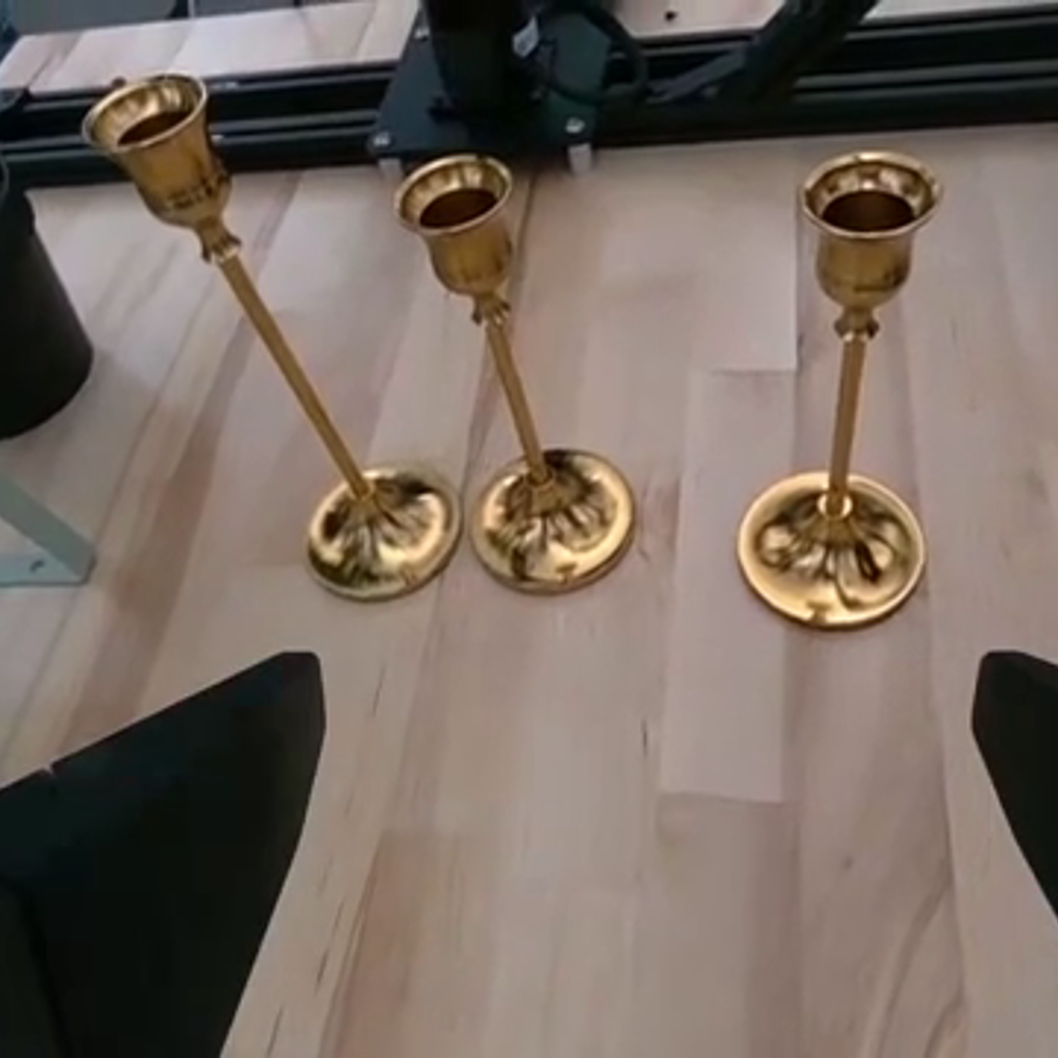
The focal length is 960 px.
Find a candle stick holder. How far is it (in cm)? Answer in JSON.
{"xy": [383, 524], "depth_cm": 38.3}
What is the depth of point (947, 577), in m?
0.34
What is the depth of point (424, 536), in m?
0.38
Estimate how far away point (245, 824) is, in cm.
8.6
